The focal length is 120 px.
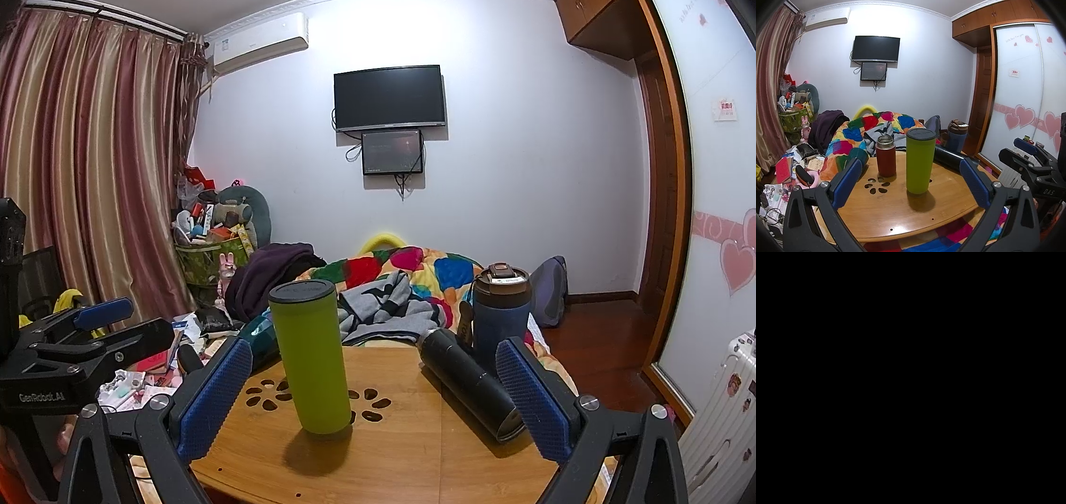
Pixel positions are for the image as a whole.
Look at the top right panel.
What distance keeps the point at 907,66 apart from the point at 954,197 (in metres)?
2.01

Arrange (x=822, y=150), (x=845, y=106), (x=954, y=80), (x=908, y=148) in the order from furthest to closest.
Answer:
(x=954, y=80) > (x=845, y=106) > (x=822, y=150) > (x=908, y=148)

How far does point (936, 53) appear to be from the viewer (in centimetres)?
192.1

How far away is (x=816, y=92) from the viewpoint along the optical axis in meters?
1.40

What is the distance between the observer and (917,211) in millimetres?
240

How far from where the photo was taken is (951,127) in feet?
1.45

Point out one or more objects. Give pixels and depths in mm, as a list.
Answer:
- green cup (920, 161): 244 mm

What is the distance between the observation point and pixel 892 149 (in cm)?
33.4

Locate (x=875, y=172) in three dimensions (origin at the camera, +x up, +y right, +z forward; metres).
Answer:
(-0.160, -0.123, 0.378)

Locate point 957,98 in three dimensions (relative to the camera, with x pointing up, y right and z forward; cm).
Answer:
(59.9, 102.1, 240.7)

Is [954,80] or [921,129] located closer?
[921,129]

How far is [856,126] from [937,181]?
777 mm

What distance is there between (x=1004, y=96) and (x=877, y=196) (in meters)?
1.66

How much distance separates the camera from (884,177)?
35.7 cm

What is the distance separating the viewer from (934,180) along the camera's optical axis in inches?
14.02

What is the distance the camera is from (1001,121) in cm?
121.5

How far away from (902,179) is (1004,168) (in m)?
0.96

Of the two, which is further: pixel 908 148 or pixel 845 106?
pixel 845 106
